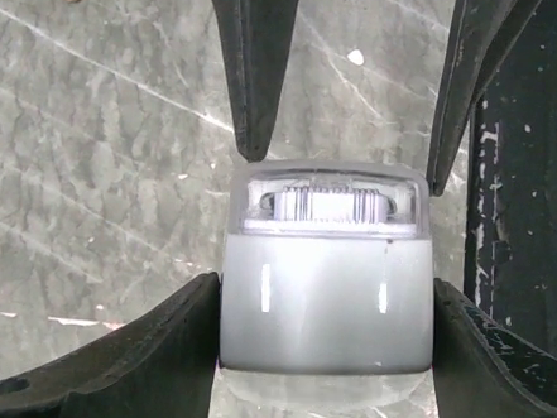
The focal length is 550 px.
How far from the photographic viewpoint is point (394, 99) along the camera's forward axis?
0.32m

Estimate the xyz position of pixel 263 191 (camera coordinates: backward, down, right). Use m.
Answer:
(-0.103, -0.003, -0.002)

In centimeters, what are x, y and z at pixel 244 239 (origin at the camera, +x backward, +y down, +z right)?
(-9.9, 0.5, -0.6)

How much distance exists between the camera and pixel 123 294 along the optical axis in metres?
0.30

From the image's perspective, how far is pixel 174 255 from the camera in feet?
0.99

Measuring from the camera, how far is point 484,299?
0.963 ft

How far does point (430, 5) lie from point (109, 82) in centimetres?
20.0

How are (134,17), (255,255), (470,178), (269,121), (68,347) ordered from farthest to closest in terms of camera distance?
(134,17)
(470,178)
(68,347)
(269,121)
(255,255)

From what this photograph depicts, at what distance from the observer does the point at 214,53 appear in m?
0.33

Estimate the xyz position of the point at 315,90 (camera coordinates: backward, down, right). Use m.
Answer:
(-0.326, -0.070, 0.023)

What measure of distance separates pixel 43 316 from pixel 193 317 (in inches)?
8.25

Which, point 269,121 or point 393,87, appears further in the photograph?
point 393,87

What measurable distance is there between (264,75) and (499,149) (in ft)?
0.69

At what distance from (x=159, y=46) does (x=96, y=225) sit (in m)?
0.11

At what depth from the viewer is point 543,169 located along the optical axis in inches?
12.23

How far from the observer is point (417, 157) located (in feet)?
1.03

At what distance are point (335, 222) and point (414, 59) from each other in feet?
0.87

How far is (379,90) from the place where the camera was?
32.6cm

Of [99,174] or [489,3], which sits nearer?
[489,3]

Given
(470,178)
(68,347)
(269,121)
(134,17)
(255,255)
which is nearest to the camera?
(255,255)

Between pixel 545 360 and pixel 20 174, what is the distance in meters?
0.30

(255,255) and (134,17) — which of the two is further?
(134,17)

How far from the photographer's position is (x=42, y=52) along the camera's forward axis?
1.095ft
